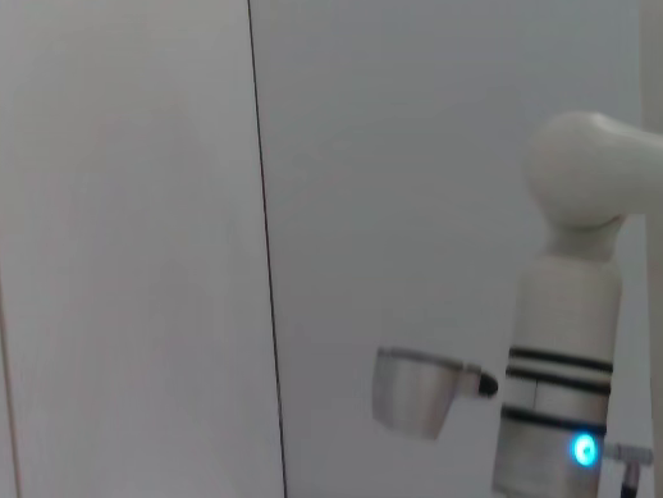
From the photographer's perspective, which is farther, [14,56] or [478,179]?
[478,179]

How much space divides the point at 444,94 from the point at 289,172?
0.612 feet

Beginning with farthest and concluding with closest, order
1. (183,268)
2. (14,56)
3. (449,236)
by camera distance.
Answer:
1. (449,236)
2. (183,268)
3. (14,56)

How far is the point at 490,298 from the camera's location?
0.804 metres

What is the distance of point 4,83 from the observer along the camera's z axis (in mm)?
504

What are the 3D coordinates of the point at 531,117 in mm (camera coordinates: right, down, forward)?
(198, -131, 771)

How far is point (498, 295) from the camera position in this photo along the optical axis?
80.2 cm

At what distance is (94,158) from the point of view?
58.5cm

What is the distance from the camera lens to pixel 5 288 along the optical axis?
50.1cm

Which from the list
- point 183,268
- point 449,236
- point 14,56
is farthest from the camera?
point 449,236

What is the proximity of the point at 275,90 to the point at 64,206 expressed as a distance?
346 mm

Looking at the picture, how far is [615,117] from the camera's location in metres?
0.751

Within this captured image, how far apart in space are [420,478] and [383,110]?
1.299 ft

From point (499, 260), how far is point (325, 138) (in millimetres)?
224

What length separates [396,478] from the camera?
85.5 centimetres

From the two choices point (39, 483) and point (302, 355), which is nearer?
point (39, 483)

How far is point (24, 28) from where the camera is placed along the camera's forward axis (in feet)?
1.715

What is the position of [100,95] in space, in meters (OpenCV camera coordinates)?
(-0.175, -0.117, 0.596)

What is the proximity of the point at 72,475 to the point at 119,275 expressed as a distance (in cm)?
14.9

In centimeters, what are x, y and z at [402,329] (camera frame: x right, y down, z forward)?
(7.6, 8.7, 83.5)

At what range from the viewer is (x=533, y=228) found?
0.784m

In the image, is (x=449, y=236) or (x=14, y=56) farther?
(x=449, y=236)

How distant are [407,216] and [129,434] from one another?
0.358 metres
